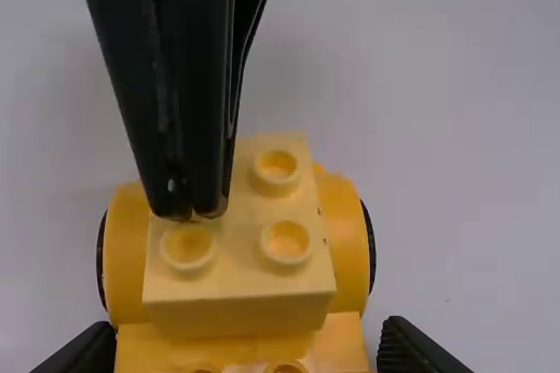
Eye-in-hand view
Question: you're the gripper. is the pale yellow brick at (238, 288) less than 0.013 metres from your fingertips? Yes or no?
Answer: No.

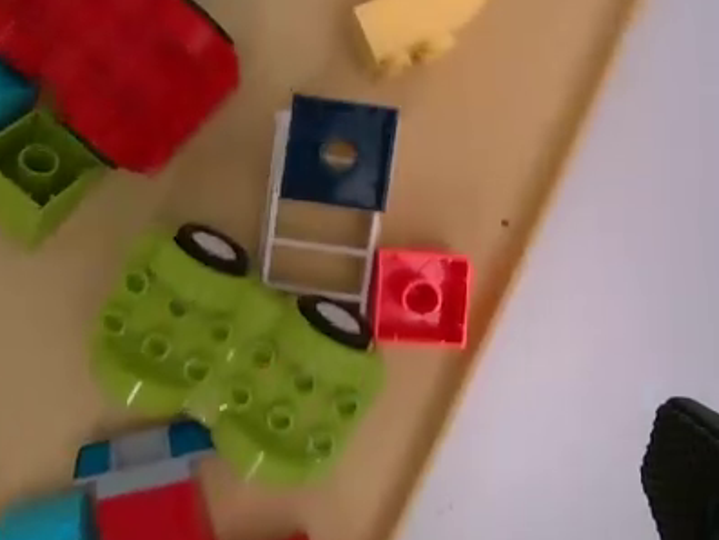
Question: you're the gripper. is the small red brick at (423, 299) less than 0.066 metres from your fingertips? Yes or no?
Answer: No.

